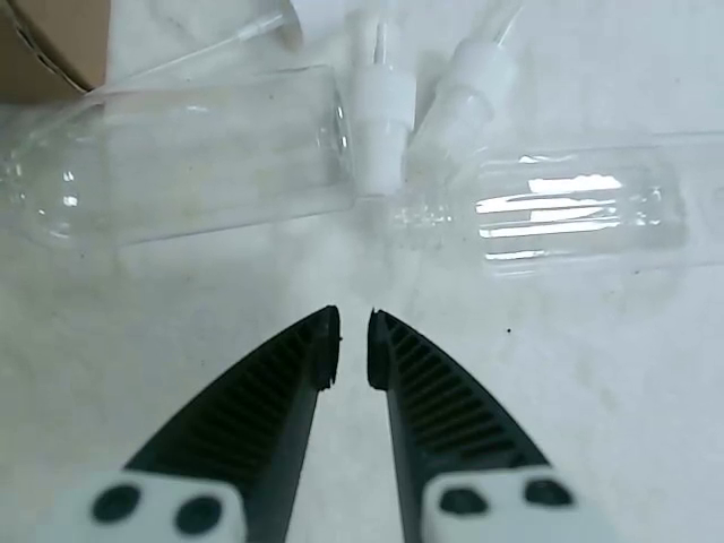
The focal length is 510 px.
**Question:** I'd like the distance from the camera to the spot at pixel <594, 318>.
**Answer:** Its depth is about 18.6 cm.

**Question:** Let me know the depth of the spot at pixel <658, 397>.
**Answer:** I'd say 18.4 cm.

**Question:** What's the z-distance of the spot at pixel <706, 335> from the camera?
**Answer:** 18.9 cm.

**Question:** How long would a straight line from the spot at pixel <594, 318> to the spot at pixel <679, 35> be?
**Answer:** 12.9 cm

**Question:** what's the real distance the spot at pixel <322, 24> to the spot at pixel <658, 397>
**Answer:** roughly 17.7 cm

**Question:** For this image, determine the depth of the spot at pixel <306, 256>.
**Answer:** It's roughly 18.2 cm from the lens.

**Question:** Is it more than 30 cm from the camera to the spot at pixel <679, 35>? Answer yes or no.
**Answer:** No

